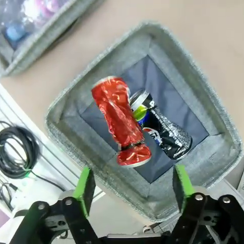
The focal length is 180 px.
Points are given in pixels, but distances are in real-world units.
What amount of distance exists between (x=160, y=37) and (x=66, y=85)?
0.180 meters

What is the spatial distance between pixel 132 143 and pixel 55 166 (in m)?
0.353

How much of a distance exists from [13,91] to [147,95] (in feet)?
0.818

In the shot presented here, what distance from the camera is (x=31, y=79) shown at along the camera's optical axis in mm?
305

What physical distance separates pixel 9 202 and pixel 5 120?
0.287 metres

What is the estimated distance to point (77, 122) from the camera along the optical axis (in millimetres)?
317

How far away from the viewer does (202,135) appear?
0.340 metres

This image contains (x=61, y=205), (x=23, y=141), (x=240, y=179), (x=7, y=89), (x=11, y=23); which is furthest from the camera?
(x=240, y=179)

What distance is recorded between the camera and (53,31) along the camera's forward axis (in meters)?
0.230

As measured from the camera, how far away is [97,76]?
11.73 inches

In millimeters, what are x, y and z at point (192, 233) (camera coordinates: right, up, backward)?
(33, -52, -71)

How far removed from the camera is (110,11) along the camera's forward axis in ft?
0.928

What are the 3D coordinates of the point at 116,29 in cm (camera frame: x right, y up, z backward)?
(-1.1, 16.0, -29.3)

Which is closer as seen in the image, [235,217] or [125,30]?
[235,217]

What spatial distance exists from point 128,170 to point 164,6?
0.320 meters

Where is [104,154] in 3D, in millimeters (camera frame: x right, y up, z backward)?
(-33, -59, -335)

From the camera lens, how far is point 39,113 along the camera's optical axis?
0.322 m

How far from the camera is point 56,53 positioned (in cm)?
29.7

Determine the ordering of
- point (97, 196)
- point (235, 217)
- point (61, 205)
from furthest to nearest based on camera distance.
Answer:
point (97, 196)
point (61, 205)
point (235, 217)

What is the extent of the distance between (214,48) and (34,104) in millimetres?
359

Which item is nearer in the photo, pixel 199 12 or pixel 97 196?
pixel 199 12

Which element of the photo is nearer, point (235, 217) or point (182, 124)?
point (235, 217)

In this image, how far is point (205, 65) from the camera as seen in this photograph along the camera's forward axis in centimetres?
31.6
